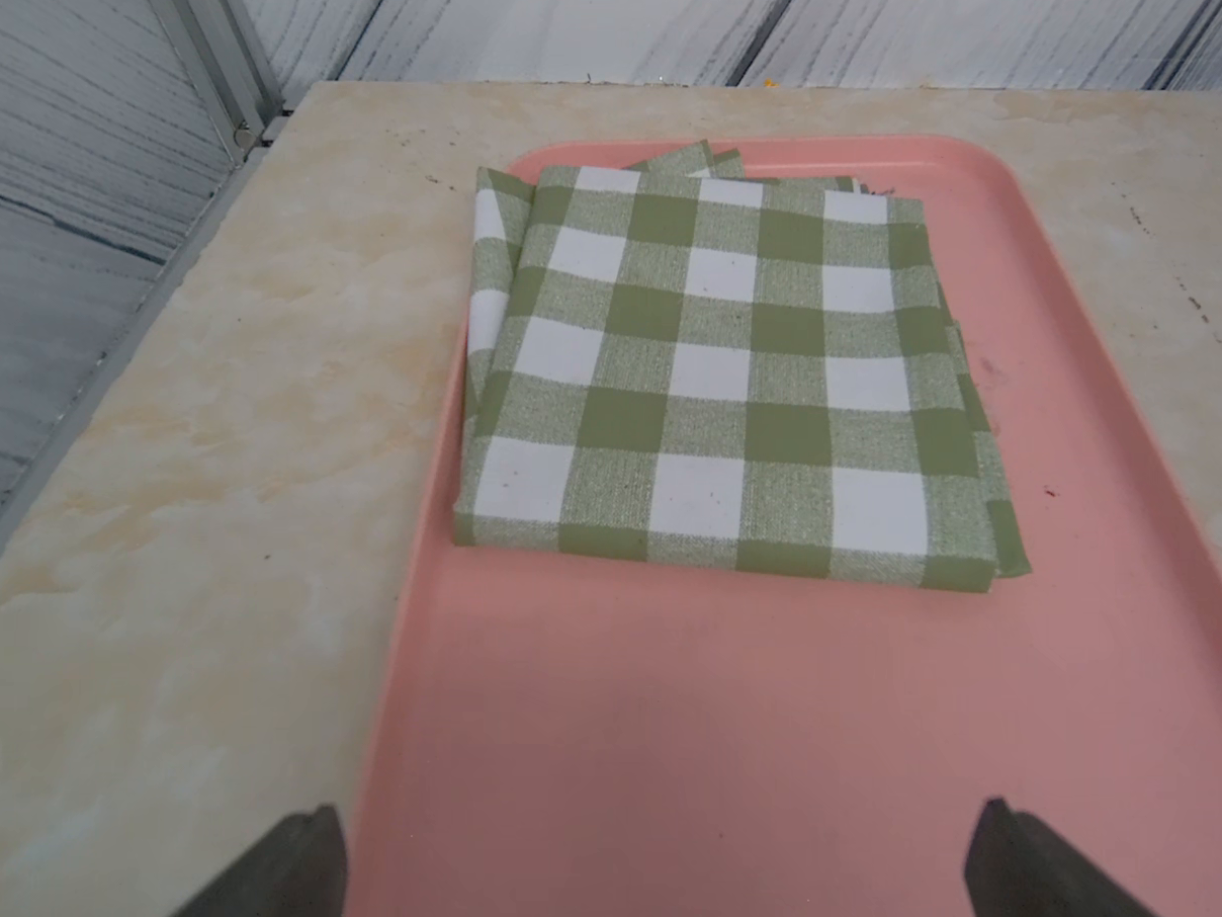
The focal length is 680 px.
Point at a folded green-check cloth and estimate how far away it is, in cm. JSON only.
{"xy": [722, 372], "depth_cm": 21.1}
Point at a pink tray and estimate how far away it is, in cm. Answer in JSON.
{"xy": [691, 749], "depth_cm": 16.7}
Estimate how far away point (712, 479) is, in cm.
19.0
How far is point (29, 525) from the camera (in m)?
0.212
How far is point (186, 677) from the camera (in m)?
0.183
